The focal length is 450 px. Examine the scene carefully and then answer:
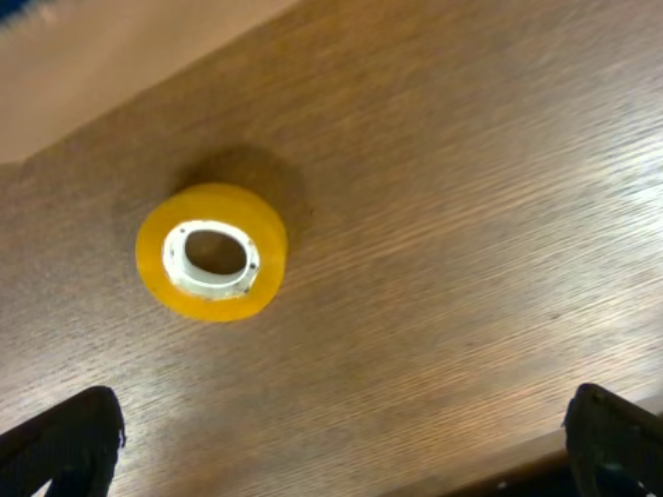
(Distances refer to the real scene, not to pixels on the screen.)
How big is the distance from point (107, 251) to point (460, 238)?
0.151 m

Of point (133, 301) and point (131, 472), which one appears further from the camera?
point (131, 472)

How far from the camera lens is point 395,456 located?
0.758ft

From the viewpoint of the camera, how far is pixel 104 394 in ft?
0.299

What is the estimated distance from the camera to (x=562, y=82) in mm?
173

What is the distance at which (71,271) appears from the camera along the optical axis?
196 mm

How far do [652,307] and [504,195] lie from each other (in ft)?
0.314

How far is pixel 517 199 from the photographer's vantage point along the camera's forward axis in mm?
188

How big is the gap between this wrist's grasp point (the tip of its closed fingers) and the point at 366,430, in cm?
14.3

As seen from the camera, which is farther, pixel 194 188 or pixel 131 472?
pixel 131 472

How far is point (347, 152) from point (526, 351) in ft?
0.421

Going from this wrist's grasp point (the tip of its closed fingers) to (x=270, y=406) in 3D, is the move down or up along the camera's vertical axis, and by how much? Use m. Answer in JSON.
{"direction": "down", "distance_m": 0.043}

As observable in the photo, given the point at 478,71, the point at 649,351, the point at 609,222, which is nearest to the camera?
the point at 478,71

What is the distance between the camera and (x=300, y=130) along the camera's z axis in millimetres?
178

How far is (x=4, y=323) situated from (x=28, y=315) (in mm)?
12

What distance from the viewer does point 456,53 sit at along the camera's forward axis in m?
0.170

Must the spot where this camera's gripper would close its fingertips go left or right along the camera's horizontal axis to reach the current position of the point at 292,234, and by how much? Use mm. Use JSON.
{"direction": "left", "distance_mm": 19}

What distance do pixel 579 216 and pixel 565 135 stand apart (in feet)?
0.118

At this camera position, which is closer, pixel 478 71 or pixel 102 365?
pixel 478 71

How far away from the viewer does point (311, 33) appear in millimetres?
167

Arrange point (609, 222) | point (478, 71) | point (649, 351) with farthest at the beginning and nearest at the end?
point (649, 351), point (609, 222), point (478, 71)

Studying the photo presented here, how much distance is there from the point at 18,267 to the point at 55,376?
5.5 centimetres

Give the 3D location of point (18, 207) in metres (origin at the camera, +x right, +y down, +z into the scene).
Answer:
(-0.128, -0.017, 0.187)

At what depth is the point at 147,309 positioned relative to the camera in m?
0.202

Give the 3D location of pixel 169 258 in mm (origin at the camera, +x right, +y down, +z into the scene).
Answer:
(-63, 4, 177)

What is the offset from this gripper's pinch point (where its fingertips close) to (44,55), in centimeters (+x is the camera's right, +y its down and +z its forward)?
(-6.3, -7.5, 0.1)

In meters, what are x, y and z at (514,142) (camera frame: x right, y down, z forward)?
(0.075, -0.043, 0.181)
